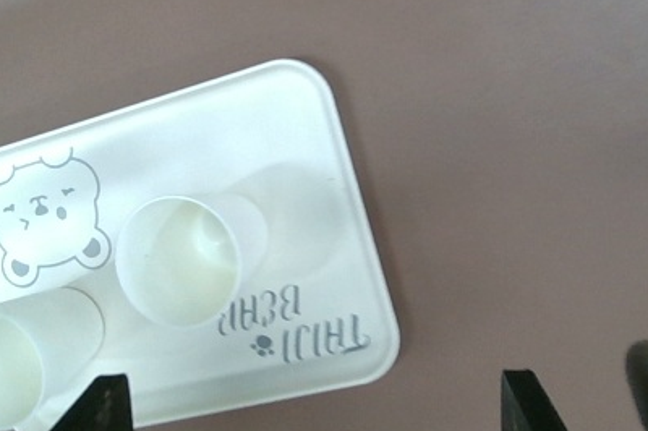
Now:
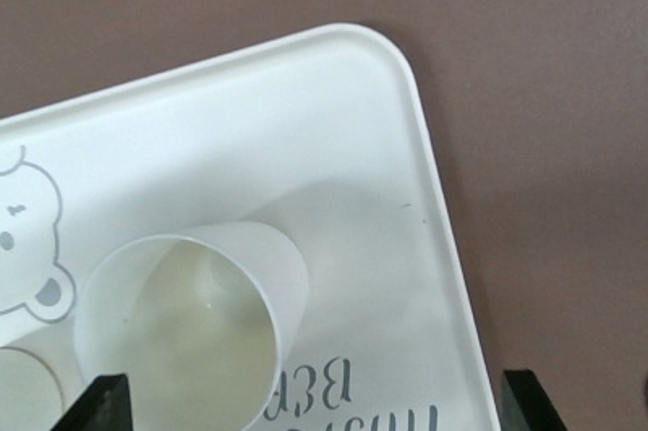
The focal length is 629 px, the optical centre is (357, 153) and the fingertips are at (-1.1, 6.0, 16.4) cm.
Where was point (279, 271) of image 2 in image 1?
[247, 225]
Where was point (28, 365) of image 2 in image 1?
[79, 298]
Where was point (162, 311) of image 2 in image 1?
[171, 252]
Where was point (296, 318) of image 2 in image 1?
[257, 254]
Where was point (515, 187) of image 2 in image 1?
[403, 164]
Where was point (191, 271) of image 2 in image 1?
[189, 224]
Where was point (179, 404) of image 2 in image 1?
[181, 306]
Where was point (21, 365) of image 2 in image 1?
[75, 299]
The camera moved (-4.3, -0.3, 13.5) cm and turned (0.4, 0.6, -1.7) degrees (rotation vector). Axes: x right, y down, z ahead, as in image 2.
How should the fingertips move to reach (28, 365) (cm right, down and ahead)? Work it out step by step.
Same point in image 1: (79, 298)
Lens distortion: small
Without the rotation = (79, 298) rotated by (-0.4, -0.6, 1.7) degrees = (66, 295)
Disparity in y = 295 - 365 = -70 px
Pixels from centre = 295 - 153 = 142 px
Depth = (focal length × move down - pixels from centre × move ahead) / disparity = (629 × (-0.3) - 142 × 13.5) / (-70) = (-188.7 - 1917) / (-70) = -2105.7 / (-70) = 30.1 cm
Right of the camera ≈ -15.9 cm
Down from the camera ≈ 10.3 cm
From the fingertips = (right, down, depth) - fingertips = (-15.9, 10.3, 30.1) - (-1.1, 6.0, 16.4) = (-14.8, 4.3, 13.7) cm
Between the fingers? no
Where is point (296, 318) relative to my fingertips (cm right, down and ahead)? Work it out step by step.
Same point in image 1: (257, 254)
Lens distortion: small
Without the rotation = (257, 254) rotated by (-0.4, -0.6, 1.7) degrees = (247, 256)
Disparity in y = 256 - 318 = -62 px
Pixels from centre = 256 - 153 = 103 px
Depth = (focal length × move down - pixels from centre × move ahead) / disparity = (629 × (-0.3) - 103 × 13.5) / (-62) = (-188.7 - 1390.5) / (-62) = -1579.2 / (-62) = 25.5 cm
Right of the camera = (x - centre x) × depth / focal length = (296 - 357) × 25.5 / 629 = -2.5 cm
Down from the camera = (y - centre y) × depth / focal length = (318 - 153) × 25.5 / 629 = 6.7 cm
From the fingertips = (right, down, depth) - fingertips = (-2.5, 6.7, 25.5) - (-1.1, 6.0, 16.4) = (-1.4, 0.7, 9.1) cm
Between the fingers? no
